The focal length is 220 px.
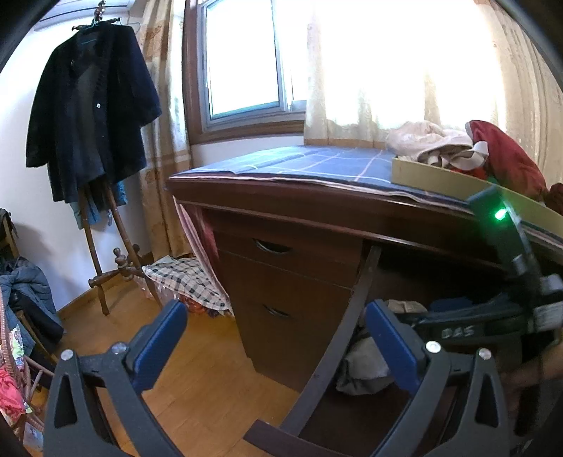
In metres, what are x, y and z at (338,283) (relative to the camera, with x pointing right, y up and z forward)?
(0.088, -0.084, 0.318)

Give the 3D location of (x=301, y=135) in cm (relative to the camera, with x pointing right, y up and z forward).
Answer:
(8.4, 37.7, 82.1)

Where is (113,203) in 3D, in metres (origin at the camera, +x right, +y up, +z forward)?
(-0.803, 0.131, 0.807)

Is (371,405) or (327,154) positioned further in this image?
(327,154)

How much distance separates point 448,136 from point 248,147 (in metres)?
0.91

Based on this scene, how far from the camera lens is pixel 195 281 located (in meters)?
0.95

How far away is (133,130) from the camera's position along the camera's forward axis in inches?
27.22

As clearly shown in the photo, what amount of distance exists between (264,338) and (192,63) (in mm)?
1489

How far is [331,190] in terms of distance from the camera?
0.734 feet

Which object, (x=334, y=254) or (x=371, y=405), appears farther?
(x=334, y=254)

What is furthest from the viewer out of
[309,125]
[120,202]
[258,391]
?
[120,202]

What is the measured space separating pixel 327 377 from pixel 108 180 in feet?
3.42

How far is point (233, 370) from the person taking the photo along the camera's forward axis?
688mm

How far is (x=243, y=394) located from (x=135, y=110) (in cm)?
119.8

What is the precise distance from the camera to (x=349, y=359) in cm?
14.7

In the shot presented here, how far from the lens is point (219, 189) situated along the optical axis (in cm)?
31.2

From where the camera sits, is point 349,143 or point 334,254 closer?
point 334,254

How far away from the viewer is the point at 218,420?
48.6 centimetres

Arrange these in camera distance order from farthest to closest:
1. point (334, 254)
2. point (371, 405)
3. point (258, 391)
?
1. point (258, 391)
2. point (334, 254)
3. point (371, 405)

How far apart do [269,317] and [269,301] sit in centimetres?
5.5

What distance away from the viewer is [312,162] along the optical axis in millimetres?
373

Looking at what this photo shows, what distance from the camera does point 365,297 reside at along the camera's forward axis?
0.17 m

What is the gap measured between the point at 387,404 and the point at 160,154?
4.601 ft
